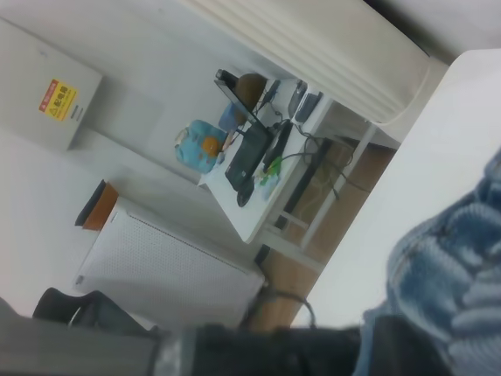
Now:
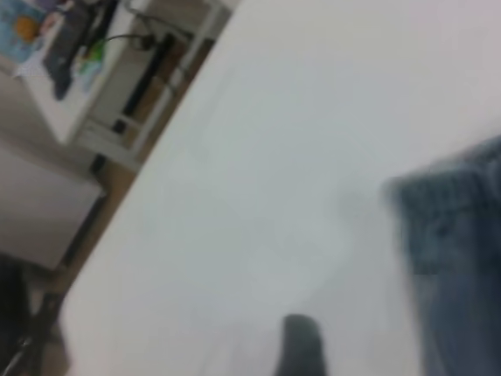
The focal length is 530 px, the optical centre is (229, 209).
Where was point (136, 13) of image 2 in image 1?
[308, 136]
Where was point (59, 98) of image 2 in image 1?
[241, 205]
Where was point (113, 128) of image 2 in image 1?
[275, 225]
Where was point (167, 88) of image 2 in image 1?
[331, 192]
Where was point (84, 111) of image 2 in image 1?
[264, 215]
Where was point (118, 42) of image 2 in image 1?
[293, 159]
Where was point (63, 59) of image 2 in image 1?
[244, 173]
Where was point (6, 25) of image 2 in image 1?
[195, 144]
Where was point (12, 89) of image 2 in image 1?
[195, 194]
